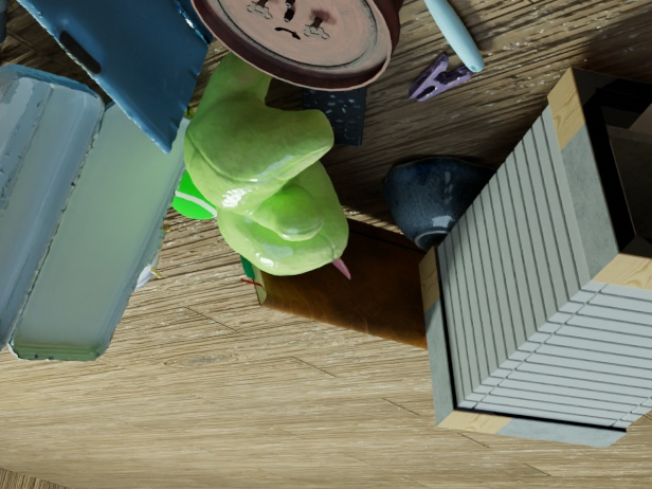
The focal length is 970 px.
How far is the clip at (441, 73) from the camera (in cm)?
67.0
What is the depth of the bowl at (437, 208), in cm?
80.7
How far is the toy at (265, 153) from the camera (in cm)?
71.0
